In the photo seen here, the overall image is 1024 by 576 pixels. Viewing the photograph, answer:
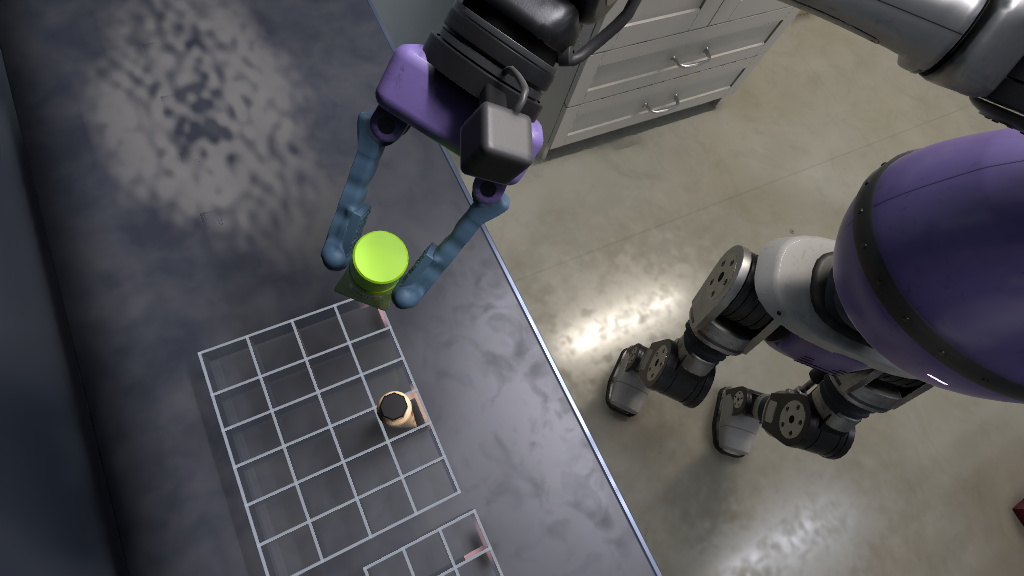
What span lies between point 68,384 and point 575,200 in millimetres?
1521

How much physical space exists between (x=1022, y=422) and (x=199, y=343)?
7.911 feet

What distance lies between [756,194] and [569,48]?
1.90m

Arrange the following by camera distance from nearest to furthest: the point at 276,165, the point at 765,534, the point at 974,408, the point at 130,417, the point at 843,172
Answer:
1. the point at 130,417
2. the point at 276,165
3. the point at 765,534
4. the point at 974,408
5. the point at 843,172

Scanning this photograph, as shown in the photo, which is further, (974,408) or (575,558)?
(974,408)

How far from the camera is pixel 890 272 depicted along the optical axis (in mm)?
687

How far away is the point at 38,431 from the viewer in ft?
1.21

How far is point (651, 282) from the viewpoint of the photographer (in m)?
1.73

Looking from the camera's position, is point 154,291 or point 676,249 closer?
point 154,291

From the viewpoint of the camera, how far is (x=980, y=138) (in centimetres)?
66.8

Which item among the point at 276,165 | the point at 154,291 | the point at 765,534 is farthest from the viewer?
the point at 765,534

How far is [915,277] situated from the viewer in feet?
2.17

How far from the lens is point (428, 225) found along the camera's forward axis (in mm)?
537

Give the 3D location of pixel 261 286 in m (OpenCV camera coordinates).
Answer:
(-0.224, -0.001, 0.482)

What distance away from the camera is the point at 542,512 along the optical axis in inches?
17.92

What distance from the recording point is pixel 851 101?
2245 mm

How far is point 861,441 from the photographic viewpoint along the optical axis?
165.8cm

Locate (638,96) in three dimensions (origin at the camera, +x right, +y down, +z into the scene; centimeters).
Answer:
(39.8, -60.3, 170.1)

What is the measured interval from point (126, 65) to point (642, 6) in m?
1.15

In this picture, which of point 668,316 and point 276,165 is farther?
point 668,316

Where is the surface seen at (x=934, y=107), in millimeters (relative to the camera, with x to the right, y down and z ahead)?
(1824, -779, 2332)

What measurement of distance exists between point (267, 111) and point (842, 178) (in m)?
2.16

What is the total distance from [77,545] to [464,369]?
0.970ft
